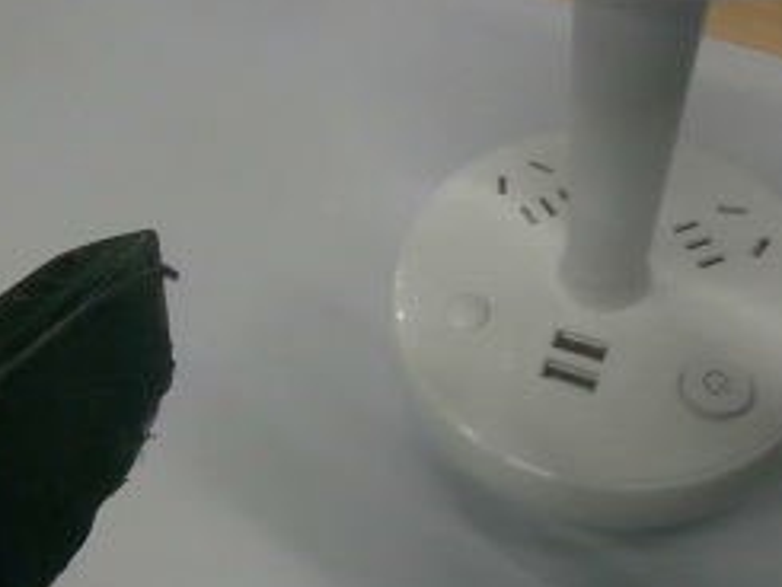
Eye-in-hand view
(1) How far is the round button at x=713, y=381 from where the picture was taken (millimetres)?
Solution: 166 mm
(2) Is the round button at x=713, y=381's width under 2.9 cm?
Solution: yes
